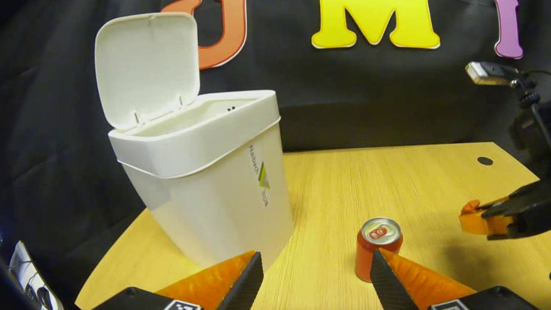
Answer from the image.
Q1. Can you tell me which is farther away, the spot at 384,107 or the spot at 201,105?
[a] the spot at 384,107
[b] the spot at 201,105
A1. a

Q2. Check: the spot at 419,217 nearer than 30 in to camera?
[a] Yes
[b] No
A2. a

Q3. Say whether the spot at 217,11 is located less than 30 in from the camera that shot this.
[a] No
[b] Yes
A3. b

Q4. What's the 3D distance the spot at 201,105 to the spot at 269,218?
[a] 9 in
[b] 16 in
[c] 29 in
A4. a

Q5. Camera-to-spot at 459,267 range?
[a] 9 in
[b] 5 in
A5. a

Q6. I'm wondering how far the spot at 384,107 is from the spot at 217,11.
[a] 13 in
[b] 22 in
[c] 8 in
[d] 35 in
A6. b

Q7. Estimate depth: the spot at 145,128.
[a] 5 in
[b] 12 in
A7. b

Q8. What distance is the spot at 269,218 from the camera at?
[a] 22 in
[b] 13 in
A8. b

